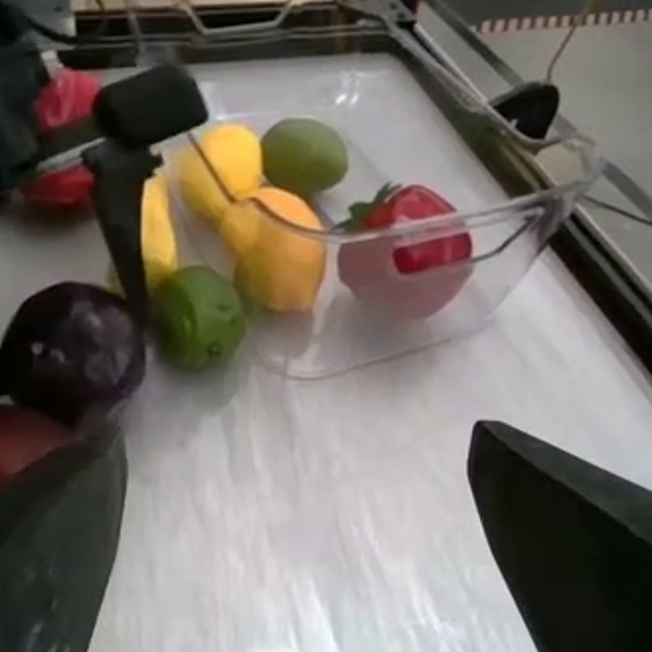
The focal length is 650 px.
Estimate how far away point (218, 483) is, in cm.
29.4
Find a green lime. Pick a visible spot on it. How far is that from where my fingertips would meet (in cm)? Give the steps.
Where the fingertips would meet: at (297, 455), depth ≈ 10.9 cm
Green lime: at (198, 315), depth ≈ 31.2 cm
Forward = object depth − fingertip depth = 31.2 − 10.9 = 20.3 cm
Right of the fingertips ≈ -2.8 cm
Down from the fingertips ≈ -3.3 cm
Distance = √(forward² + right² + down²) = √(20.3² + (-2.8)² + (-3.3)²) = 20.8 cm
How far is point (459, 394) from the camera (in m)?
0.334
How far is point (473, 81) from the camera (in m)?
0.512
